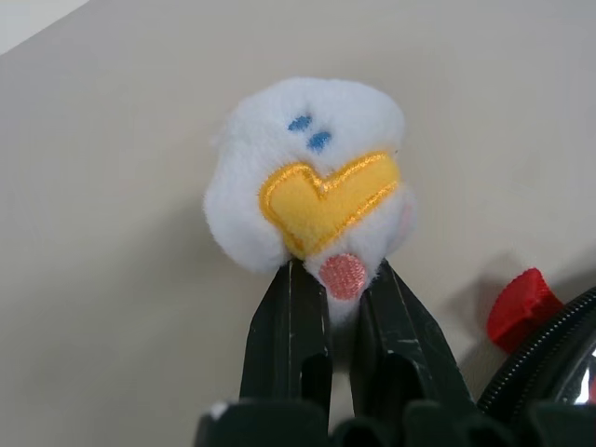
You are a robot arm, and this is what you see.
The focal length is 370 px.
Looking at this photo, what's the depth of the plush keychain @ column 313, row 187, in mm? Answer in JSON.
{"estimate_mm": 74}
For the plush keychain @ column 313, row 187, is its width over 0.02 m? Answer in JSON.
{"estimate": true}
